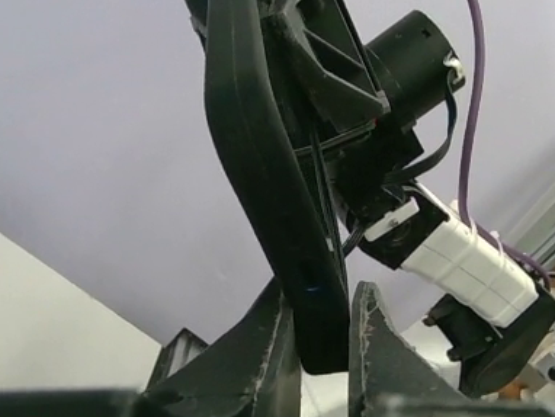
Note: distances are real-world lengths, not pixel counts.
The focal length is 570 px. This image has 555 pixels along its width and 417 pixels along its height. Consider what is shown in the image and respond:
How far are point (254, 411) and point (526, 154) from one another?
83.8cm

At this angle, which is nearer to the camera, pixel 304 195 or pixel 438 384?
pixel 438 384

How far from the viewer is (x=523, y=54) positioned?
2.516ft

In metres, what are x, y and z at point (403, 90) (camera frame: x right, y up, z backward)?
(0.074, 0.069, -0.329)

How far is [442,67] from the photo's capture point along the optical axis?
12.96 inches

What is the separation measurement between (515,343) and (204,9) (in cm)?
41.5

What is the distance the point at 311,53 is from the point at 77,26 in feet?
1.928

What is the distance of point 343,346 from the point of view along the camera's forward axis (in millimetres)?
119

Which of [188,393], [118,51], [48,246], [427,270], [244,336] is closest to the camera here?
[188,393]

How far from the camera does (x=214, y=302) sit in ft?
2.744

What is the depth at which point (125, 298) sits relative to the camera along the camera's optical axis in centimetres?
82.4

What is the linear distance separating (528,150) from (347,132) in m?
0.657

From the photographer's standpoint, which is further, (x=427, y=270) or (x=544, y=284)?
(x=544, y=284)

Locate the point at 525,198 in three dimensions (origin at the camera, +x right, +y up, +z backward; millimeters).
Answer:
(379, 16, -835)

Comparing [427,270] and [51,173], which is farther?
[51,173]

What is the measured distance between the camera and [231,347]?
0.097m

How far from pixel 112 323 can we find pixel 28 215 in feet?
0.598

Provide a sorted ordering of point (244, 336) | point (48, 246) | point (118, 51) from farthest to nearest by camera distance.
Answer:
point (48, 246)
point (118, 51)
point (244, 336)

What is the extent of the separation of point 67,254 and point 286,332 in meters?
0.753

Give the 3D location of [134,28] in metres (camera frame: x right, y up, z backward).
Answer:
(-0.170, 0.217, -0.720)

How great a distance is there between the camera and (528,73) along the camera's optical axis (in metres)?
0.775

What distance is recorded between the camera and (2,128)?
29.58 inches

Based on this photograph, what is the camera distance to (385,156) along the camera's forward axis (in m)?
0.357
